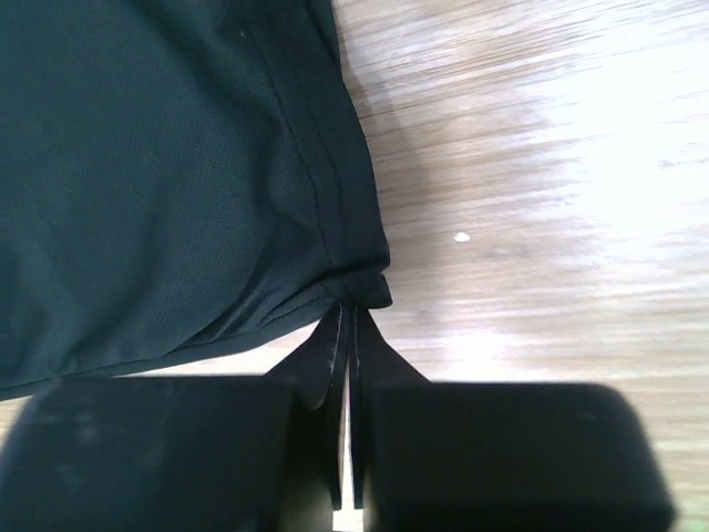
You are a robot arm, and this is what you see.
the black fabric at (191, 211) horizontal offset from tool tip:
5.4 cm to the left
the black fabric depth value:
14.9 cm
